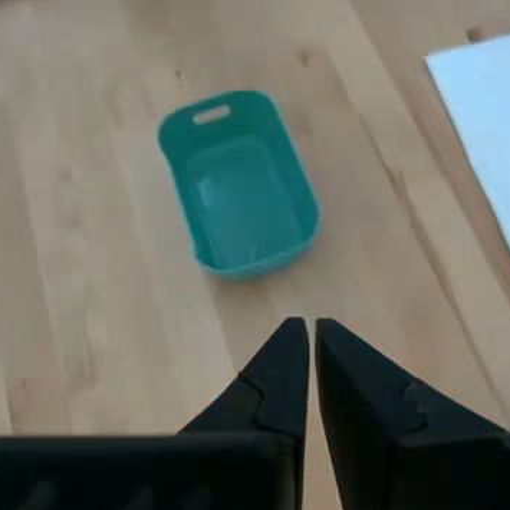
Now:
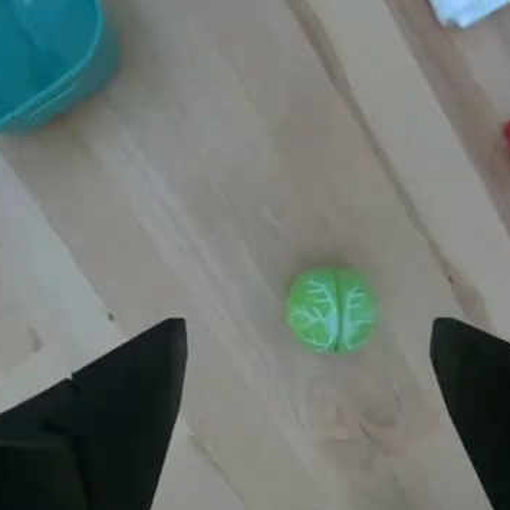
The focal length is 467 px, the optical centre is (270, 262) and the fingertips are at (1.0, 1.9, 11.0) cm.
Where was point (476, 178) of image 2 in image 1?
out of view
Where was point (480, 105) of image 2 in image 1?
out of view
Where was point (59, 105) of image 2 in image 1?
[266, 269]
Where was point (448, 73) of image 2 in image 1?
out of view
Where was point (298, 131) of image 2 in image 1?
[413, 320]
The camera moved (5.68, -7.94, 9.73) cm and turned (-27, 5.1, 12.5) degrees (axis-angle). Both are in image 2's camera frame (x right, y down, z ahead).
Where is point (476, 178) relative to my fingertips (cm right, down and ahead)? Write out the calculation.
Same point in image 1: out of view, so can't triangulate
Estimated depth ~ 27.7 cm
Right of the camera = (x - centre x) * depth / focal length = (476 - 270) * 27.7 / 467 = 12.2 cm
Down from the camera = (y - centre y) * depth / focal length = (178 - 262) * 27.7 / 467 = -5.0 cm
Offset = (right, down, depth) - fingertips = (12.2, -5.0, 27.7) - (1.0, 1.9, 11.0) = (11.2, -6.9, 16.7) cm
If I closed now, would that point be between the fingertips? no
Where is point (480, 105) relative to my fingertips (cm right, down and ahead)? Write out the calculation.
Same point in image 1: out of view, so can't triangulate
Estimated depth ~ 27.1 cm
Right of the camera = (x - centre x) * depth / focal length = (480 - 270) * 27.1 / 467 = 12.2 cm
Down from the camera = (y - centre y) * depth / focal length = (105 - 262) * 27.1 / 467 = -9.1 cm
Offset = (right, down, depth) - fingertips = (12.2, -9.1, 27.1) - (1.0, 1.9, 11.0) = (11.2, -11.0, 16.1) cm
If I closed now, would that point be between the fingertips? no
